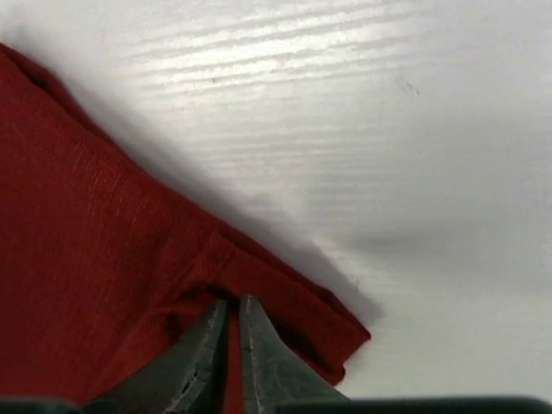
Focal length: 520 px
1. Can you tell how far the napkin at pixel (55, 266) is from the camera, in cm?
21.2 centimeters
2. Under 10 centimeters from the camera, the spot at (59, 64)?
No
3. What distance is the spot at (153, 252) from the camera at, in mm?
191 millimeters
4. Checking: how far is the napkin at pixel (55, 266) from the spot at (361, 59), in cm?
14.9 centimeters
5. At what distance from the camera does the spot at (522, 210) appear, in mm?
149 millimeters
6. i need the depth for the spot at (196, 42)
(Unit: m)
0.166 meters
